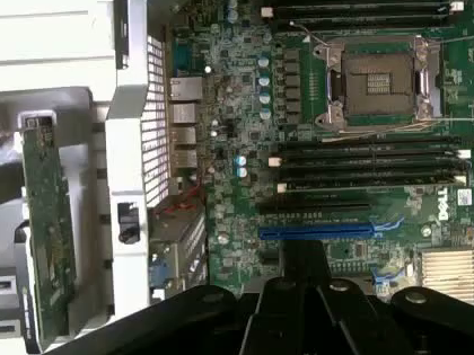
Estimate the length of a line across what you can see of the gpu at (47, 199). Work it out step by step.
Actual size ≈ 16.1 cm
Edge pixels: (41, 116), (58, 335)
Apparent size = √((58 - 41)² + (335 - 116)²) = 220 px
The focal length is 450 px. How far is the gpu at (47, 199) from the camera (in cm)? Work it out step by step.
Distance = focal length × actual size / apparent size = 450 × 16.1 / 220 = 32.9 cm
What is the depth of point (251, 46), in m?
0.355
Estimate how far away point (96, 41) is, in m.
0.378
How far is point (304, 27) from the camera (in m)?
0.351
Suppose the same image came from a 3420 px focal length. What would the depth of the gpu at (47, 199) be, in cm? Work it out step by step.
Distance = focal length × actual size / apparent size = 3420 × 16.1 / 220 = 250.3 cm
